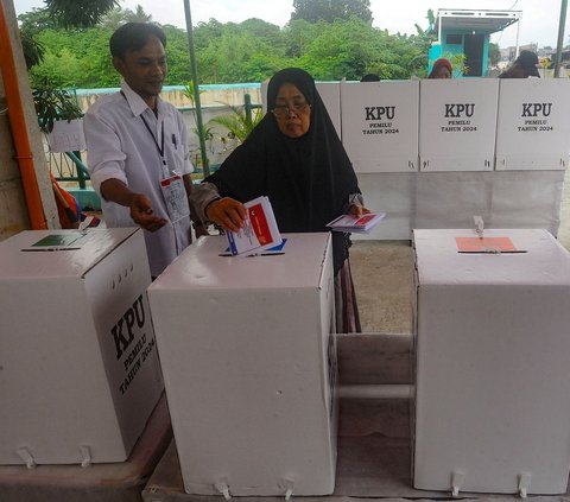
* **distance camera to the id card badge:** 2.8 metres
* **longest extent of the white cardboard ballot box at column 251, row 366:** 0.6 metres
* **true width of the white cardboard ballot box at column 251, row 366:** 0.4 metres
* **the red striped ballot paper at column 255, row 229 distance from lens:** 1.9 metres
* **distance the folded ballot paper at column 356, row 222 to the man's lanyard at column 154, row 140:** 0.9 metres
